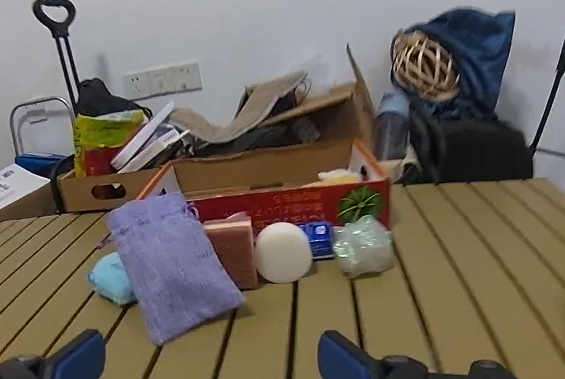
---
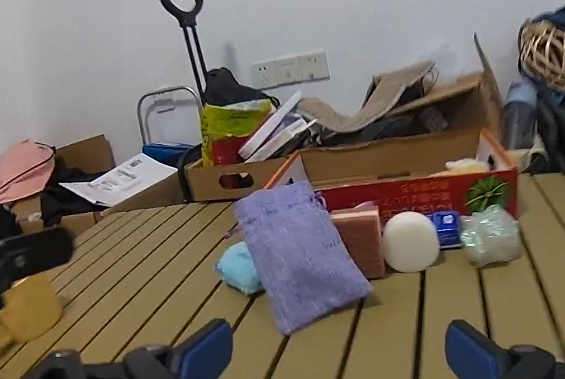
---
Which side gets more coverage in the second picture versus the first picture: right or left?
left
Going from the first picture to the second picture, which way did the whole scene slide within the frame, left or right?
right
